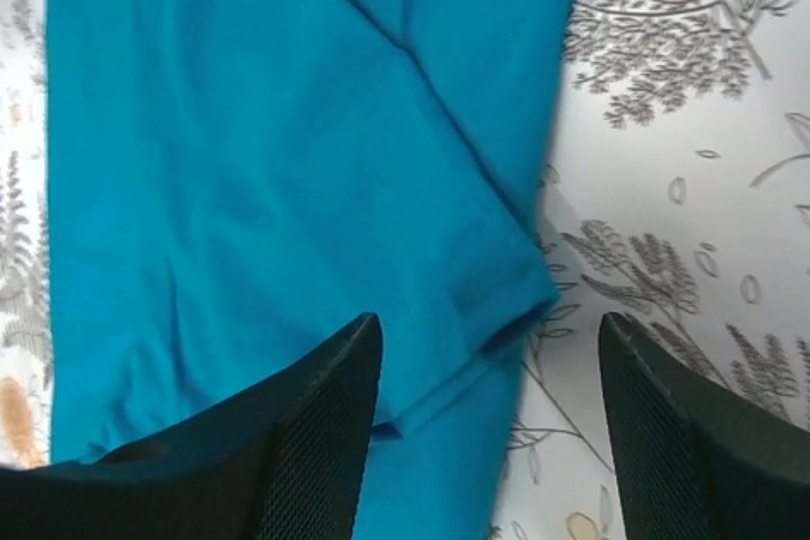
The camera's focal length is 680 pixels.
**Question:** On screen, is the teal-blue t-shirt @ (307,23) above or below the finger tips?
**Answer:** above

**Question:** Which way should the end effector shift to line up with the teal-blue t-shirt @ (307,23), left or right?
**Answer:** left

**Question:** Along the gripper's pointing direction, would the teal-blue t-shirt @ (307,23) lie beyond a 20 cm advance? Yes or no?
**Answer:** no

